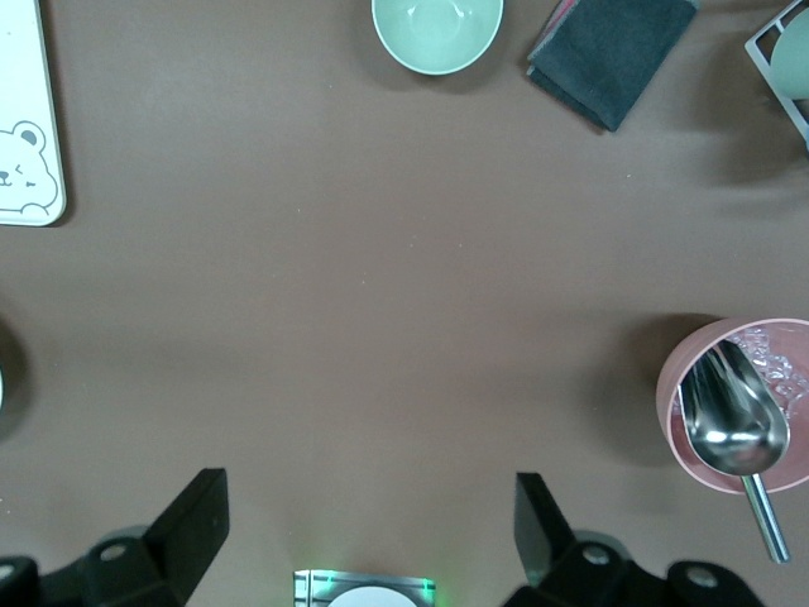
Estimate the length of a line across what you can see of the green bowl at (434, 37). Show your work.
Actual size ≈ 10.8 cm
Edges: (381, 37), (493, 37)
Size in pixels = 493 − 381 = 112 px
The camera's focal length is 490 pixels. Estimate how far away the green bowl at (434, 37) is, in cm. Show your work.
Depth = focal length × actual size / size in pixels = 490 × 10.8 / 112 = 47.2 cm
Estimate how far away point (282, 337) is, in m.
0.587
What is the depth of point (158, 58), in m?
0.513
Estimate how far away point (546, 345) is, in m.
0.582
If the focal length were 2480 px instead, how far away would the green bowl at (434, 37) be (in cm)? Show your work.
Depth = focal length × actual size / size in pixels = 2480 × 10.8 / 112 = 239.1 cm
